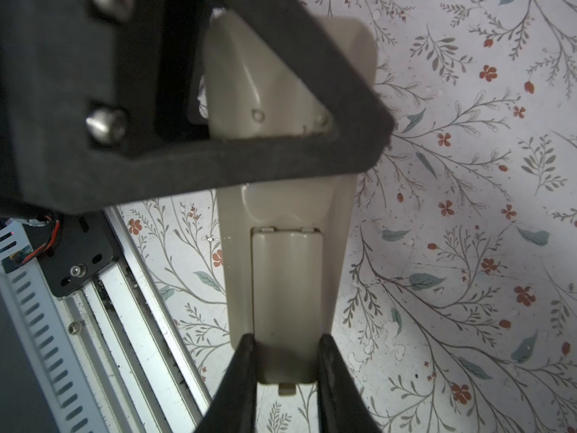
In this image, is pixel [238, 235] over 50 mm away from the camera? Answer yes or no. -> Yes.
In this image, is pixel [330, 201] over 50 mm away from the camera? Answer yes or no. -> Yes.
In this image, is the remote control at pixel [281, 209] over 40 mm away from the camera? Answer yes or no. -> Yes.
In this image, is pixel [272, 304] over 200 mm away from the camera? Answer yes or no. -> No.
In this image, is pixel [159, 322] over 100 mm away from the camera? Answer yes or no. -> Yes.
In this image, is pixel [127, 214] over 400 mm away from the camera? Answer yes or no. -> No.
